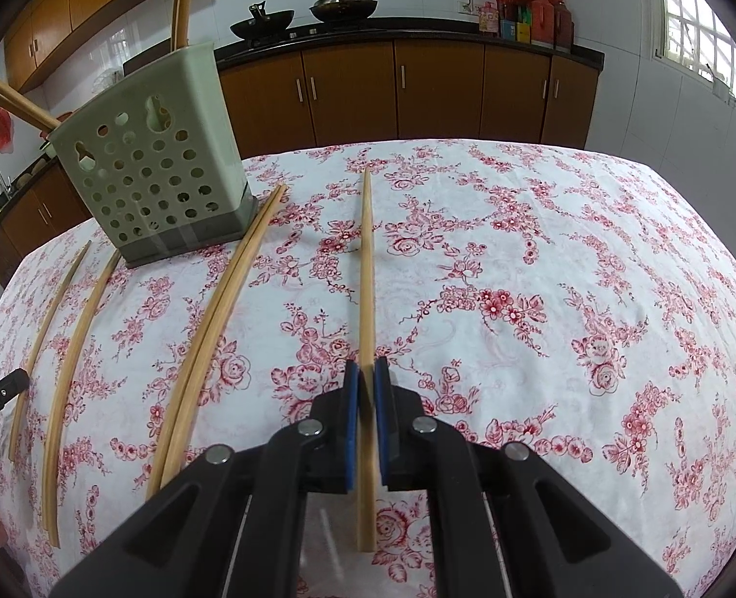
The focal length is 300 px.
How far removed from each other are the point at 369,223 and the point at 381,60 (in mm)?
1208

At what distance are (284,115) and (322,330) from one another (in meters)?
1.293

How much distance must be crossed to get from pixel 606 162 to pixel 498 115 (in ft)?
3.795

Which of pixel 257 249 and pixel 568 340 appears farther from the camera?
pixel 257 249

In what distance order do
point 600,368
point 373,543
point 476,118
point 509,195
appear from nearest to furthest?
point 373,543
point 600,368
point 509,195
point 476,118

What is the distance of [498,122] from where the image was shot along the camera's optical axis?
3.915ft

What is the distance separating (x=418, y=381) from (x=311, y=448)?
6.7 cm

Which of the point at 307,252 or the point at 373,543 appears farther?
the point at 307,252

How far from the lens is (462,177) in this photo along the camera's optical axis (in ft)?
0.800

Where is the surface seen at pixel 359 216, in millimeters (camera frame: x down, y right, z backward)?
(-59, -6, -211)

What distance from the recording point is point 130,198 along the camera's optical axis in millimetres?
155

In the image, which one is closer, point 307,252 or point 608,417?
point 608,417

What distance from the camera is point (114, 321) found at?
16.2 cm

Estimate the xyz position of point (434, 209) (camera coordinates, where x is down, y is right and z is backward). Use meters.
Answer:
(-0.066, 0.050, -0.212)

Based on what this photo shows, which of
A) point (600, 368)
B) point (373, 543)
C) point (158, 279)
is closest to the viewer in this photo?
point (373, 543)

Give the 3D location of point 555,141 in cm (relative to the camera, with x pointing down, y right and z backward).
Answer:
(-88.2, 105.2, -125.8)

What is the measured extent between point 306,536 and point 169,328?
141mm

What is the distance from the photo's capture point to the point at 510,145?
29.9 cm

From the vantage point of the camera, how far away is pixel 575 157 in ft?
0.962

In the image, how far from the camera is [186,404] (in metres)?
0.120

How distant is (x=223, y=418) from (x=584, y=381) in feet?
0.582

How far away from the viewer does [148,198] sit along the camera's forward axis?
16.1cm

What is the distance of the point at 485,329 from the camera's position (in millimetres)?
143
